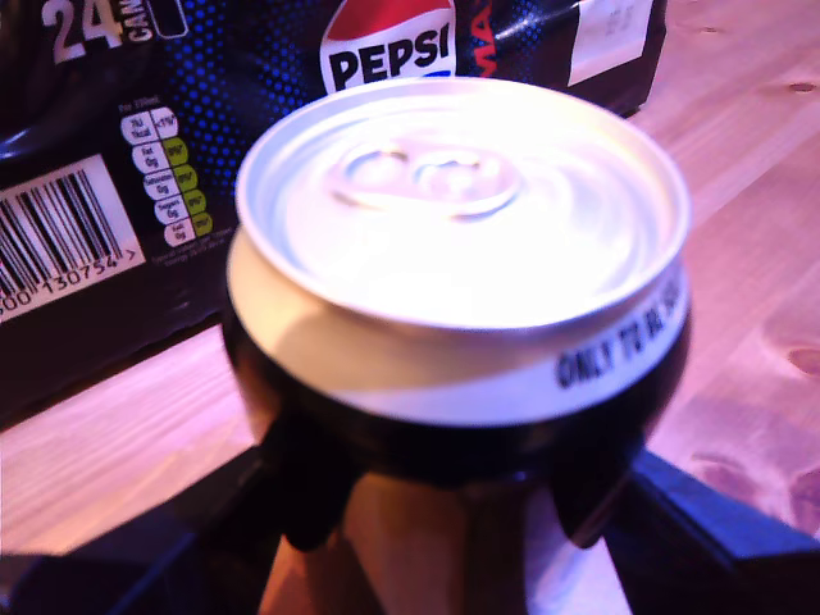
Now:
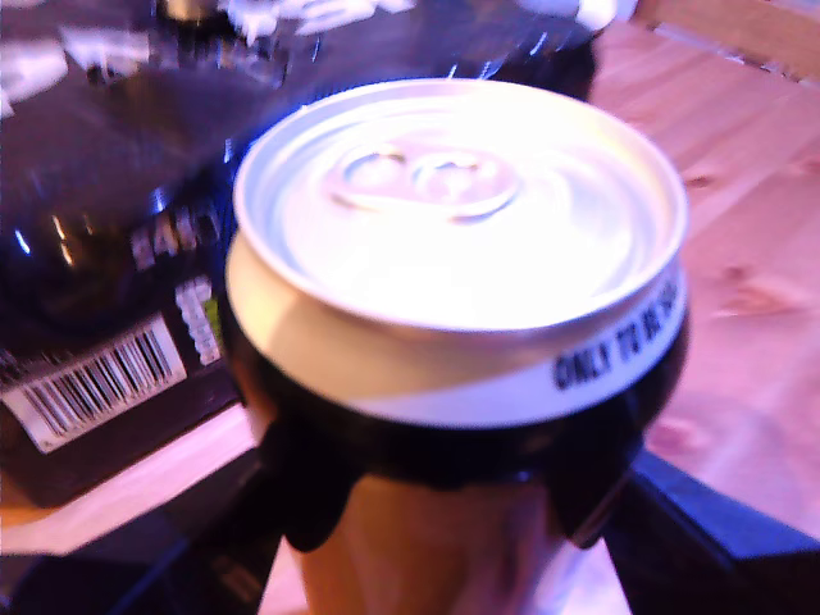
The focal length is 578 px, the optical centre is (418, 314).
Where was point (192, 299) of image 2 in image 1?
[148, 129]
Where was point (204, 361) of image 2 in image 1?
[170, 240]
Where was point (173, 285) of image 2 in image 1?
[116, 103]
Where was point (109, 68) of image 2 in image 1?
out of view
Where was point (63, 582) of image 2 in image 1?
on the gripper
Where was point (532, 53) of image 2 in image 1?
out of view
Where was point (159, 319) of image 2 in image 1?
[96, 159]
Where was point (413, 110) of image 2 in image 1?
moved
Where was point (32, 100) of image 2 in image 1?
out of view
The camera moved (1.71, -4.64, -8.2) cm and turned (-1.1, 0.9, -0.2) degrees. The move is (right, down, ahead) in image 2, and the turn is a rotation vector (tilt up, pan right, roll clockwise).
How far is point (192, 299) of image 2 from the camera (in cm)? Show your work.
In image 1: (148, 129)
Lens distortion: small
Corrected for the turn = (148, 129) rotated by (1.1, -0.9, 0.2) degrees = (136, 114)
Shift in y = 114 - 299 = -185 px
Pixels from centre = 114 - 314 = -200 px
Depth = (focal length * move down - pixels from centre * move ahead) / shift = (578 * (-4.64) - (-200) * (-8.2)) / (-185) = (-2681.92 - 1640) / (-185) = -4321.92 / (-185) = 23.4 cm
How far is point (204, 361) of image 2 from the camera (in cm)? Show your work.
In image 1: (170, 240)
Lens distortion: small
Corrected for the turn = (170, 240) rotated by (1.1, -0.9, 0.2) degrees = (159, 227)
Shift in y = 227 - 361 = -134 px
Pixels from centre = 227 - 314 = -87 px
Depth = (focal length * move down - pixels from centre * move ahead) / shift = (578 * (-4.64) - (-87) * (-8.2)) / (-134) = (-2681.92 - 713.4) / (-134) = -3395.32 / (-134) = 25.3 cm
